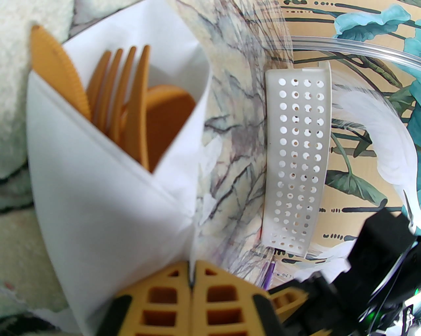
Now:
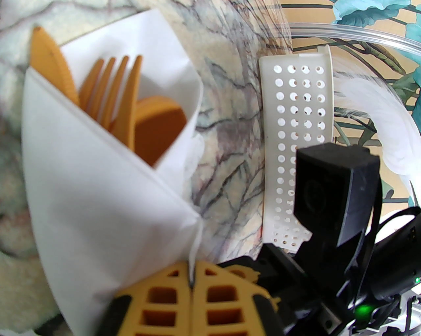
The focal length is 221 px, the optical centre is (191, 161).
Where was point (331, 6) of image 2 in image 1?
[333, 21]
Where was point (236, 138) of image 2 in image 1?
[245, 142]
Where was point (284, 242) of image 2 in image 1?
[282, 243]
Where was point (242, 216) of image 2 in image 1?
[246, 215]
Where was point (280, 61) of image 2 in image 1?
[285, 74]
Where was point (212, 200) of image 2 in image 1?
[224, 196]
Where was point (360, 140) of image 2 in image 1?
[355, 150]
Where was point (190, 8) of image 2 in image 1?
[216, 26]
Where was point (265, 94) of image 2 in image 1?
[270, 104]
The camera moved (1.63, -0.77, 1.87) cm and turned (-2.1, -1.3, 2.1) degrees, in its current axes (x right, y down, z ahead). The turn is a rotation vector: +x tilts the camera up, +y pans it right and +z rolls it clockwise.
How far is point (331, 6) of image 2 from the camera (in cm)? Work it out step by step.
Same point in image 1: (333, 21)
Lens distortion: too large to triangulate
Estimated depth: about 36.6 cm
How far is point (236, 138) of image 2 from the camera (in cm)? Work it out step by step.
Same point in image 1: (245, 142)
Lens distortion: small
Corrected for the turn = (245, 142) rotated by (2.1, 1.3, -2.1) degrees = (250, 132)
Shift in x = 250 - 236 = 14 px
Pixels from centre = 250 - 191 = 59 px
Depth = (focal length * move right - pixels from centre * move ahead) / shift = (221 * 1.63 - 59 * 1.87) / 14 = (360.23 - 110.33) / 14 = 249.9 / 14 = 17.9 cm
